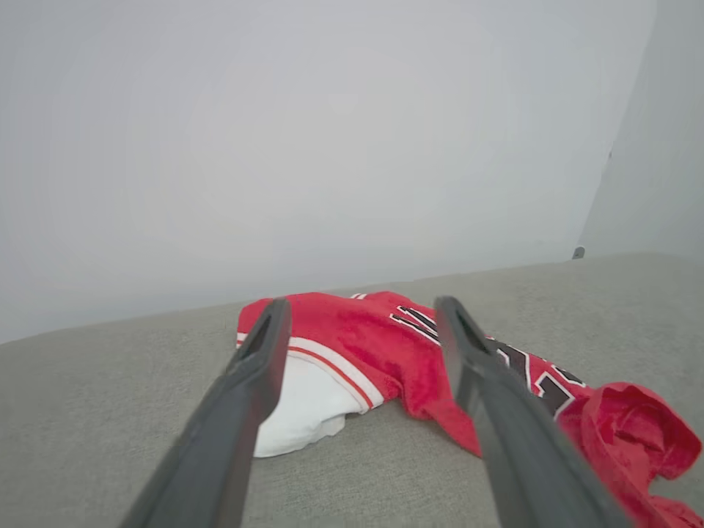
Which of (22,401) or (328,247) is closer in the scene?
(22,401)

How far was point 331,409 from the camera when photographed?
0.864 ft

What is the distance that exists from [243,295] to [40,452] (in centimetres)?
31.9

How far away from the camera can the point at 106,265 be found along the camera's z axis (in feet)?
1.646

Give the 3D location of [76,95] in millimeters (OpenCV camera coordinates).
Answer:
(-312, -191, 403)

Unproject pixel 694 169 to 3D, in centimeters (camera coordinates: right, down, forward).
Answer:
(83.6, -23.0, 82.1)

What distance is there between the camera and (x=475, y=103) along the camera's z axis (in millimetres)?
542

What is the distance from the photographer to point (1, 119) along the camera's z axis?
39.5 cm

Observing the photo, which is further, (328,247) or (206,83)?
(328,247)

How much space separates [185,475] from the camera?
2.35 inches

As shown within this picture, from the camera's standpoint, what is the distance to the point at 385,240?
0.607 m

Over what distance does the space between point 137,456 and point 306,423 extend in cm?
12.9

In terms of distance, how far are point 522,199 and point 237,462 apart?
69.1cm

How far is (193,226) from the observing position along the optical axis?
50.8cm

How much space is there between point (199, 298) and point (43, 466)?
306 mm

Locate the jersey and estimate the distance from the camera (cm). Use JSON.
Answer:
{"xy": [375, 344], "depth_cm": 29.2}

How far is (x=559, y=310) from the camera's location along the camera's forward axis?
413 mm

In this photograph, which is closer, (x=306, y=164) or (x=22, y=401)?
(x=22, y=401)
